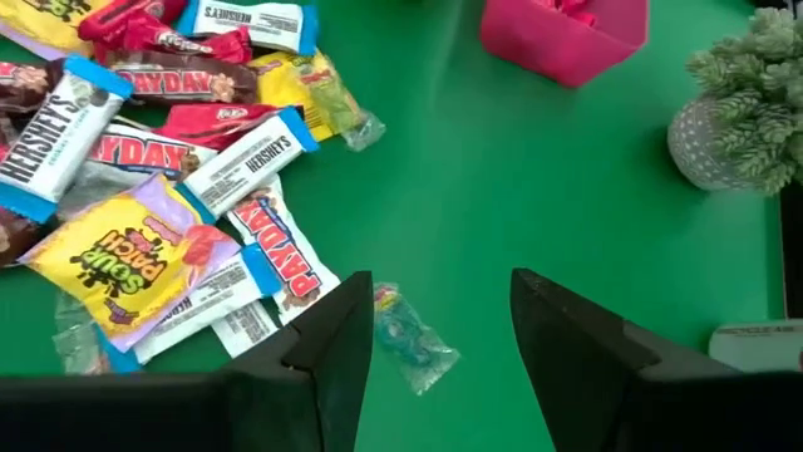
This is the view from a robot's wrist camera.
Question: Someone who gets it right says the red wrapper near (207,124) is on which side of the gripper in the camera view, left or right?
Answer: left

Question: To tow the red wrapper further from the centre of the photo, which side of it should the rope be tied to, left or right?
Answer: left

